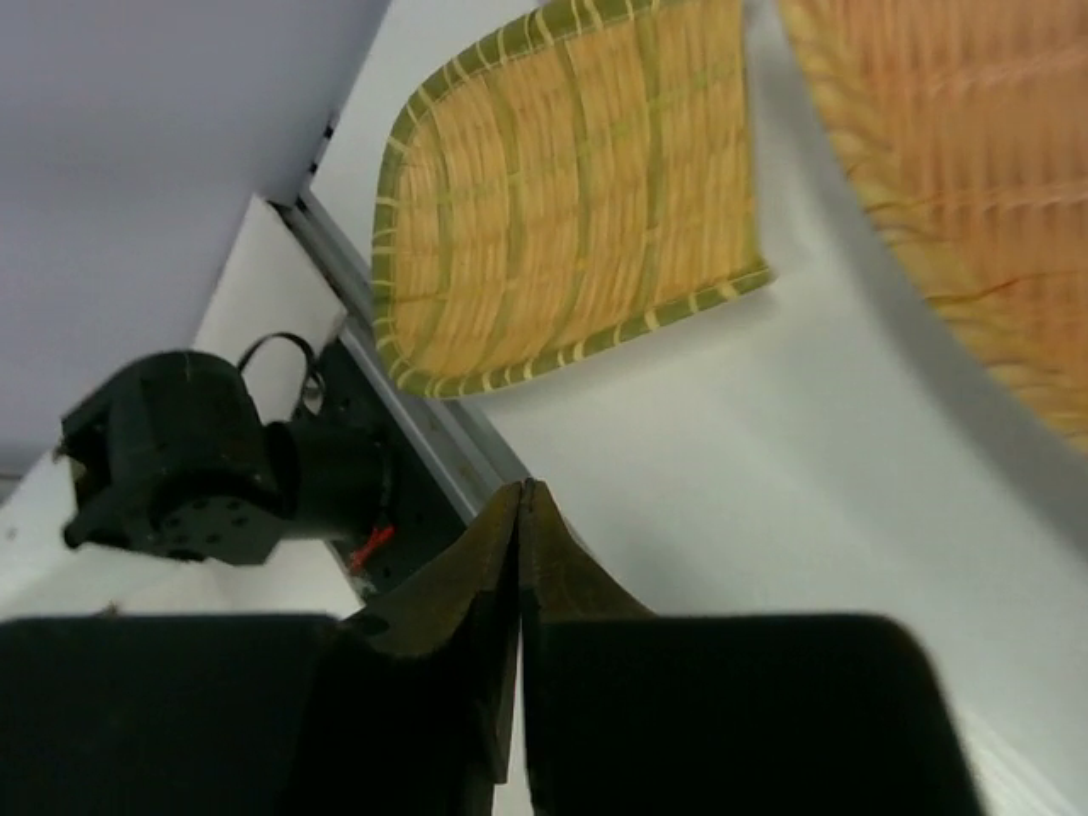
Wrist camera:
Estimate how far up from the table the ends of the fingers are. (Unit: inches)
4.6 inches
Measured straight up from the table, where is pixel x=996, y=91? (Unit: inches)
0.6 inches
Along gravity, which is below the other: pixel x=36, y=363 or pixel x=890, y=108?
pixel x=890, y=108
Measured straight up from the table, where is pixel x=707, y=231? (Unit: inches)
1.0 inches
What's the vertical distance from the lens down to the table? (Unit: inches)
8.9 inches
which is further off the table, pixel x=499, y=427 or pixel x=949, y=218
pixel x=949, y=218
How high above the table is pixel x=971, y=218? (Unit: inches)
0.7 inches
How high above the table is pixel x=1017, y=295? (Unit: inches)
0.9 inches
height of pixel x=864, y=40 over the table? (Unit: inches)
1.0 inches
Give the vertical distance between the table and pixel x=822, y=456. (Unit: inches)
0.0 inches
